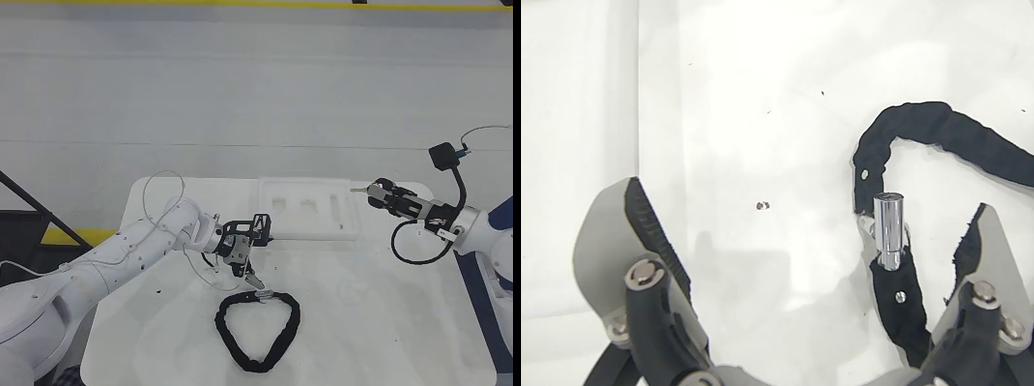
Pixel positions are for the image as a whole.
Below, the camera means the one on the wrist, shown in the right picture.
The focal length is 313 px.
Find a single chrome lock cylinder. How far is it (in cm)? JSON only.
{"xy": [887, 231], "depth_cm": 19.1}
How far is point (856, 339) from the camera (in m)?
0.209
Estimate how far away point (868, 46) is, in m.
0.273
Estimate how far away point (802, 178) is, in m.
0.236
